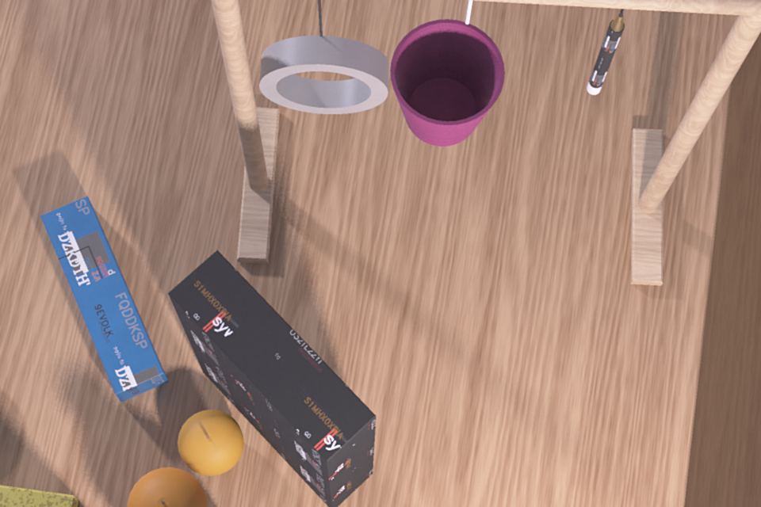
### Planning a pinch grasp: is the box located at column 104, row 299 narrower than the 10 centimetres finger gap?
yep

### what is distance between the marker located at column 606, row 55 and the roll of tape located at column 328, row 60
Round it. Spell it out.
twenty-one centimetres

### Does the width of the cup located at column 446, row 79 exceed 20 centimetres?
nope

### Estimate the camera's range to the cup located at column 446, row 79. Round it. Spell it out.
one hundred twenty-four centimetres

### Which of the box located at column 104, row 299 or the roll of tape located at column 328, row 60 is the shorter distance from the camera?
the roll of tape

### How far would I have to move to get from the box located at column 104, row 299 to the cup located at column 446, row 79 in a straight line? Round it. Spell it out.
forty-four centimetres

